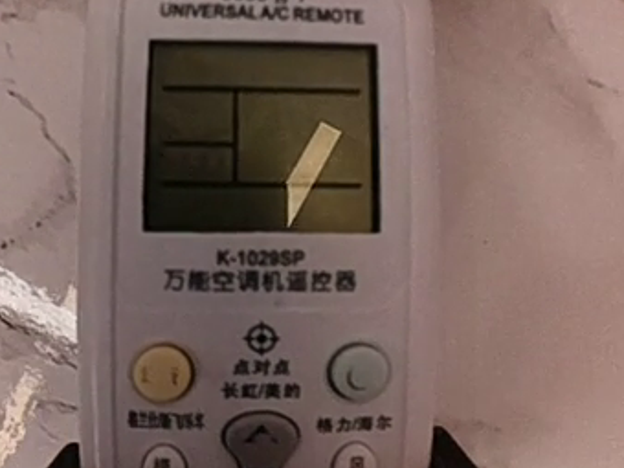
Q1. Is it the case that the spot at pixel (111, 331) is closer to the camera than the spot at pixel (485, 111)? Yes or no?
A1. yes

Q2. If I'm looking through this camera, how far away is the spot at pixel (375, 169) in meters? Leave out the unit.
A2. 0.082

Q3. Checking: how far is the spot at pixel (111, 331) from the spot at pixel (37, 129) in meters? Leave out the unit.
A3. 0.043

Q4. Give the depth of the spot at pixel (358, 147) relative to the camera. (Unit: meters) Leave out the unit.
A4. 0.081

